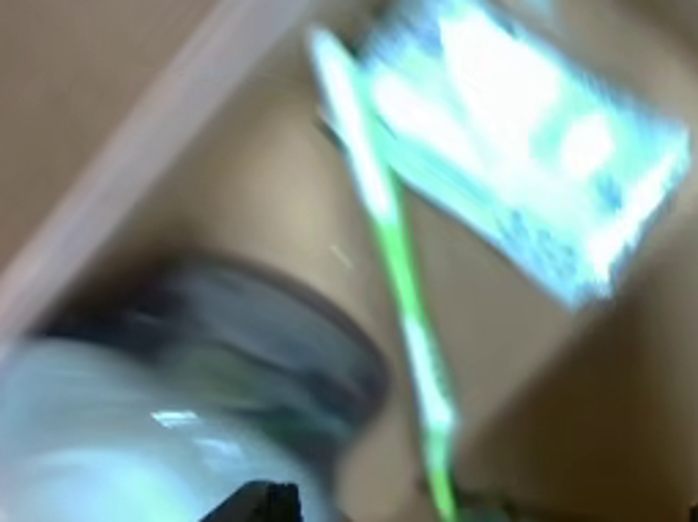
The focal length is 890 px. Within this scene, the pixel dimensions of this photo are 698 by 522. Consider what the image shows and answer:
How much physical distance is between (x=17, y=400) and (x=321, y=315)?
4.01 inches

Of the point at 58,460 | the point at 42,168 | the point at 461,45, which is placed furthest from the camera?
the point at 42,168

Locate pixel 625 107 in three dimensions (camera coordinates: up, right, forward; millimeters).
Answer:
(43, 78, 240)

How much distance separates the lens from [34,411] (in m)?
0.199

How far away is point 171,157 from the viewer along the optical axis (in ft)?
0.970

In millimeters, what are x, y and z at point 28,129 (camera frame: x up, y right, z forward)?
(43, -102, 304)

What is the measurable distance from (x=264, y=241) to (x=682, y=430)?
0.149 metres

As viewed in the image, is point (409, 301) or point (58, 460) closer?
point (58, 460)

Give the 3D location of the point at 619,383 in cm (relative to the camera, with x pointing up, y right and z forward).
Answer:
(-4.0, 8.8, 28.1)

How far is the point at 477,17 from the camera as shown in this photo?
0.801 feet

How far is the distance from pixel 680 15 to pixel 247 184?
5.71 inches

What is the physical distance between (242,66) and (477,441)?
0.143 meters

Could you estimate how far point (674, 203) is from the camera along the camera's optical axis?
0.266 meters

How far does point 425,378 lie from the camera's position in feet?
0.948

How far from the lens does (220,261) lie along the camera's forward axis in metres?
0.296

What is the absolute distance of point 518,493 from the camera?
29.4 centimetres

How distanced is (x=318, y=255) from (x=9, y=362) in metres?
0.109

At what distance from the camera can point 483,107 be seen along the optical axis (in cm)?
24.5

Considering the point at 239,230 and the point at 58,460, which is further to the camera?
the point at 239,230

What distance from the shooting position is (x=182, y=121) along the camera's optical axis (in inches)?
11.53

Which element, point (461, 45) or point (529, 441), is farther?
point (529, 441)

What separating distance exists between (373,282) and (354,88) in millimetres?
66

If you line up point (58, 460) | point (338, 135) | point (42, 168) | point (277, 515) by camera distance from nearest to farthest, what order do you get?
point (277, 515)
point (58, 460)
point (338, 135)
point (42, 168)
